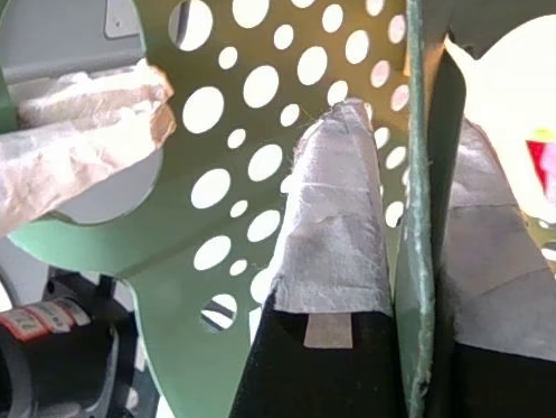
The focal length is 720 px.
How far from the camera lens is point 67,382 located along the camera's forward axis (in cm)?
48.9

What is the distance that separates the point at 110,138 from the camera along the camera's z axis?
0.246m

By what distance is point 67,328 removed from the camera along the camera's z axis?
1.620 ft

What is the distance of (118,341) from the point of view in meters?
0.509
